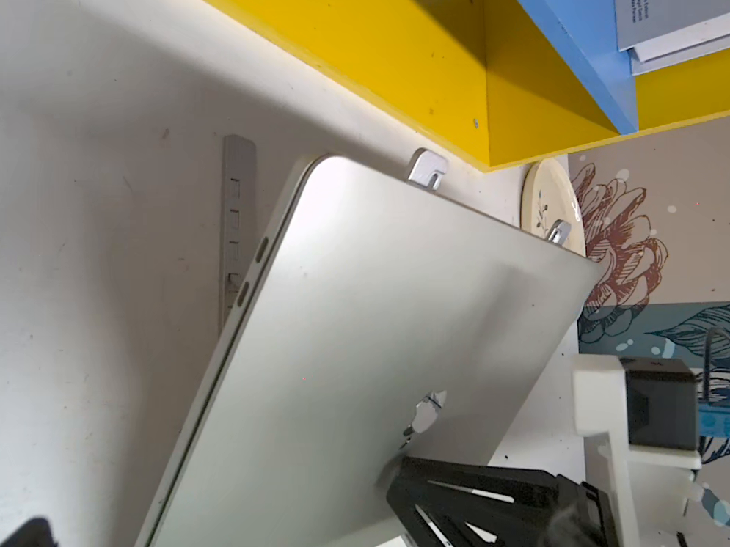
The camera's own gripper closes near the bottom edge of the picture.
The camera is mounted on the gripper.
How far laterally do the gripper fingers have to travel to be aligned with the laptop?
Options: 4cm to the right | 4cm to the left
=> 4cm to the right
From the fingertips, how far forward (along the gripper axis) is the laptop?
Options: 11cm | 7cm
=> 11cm
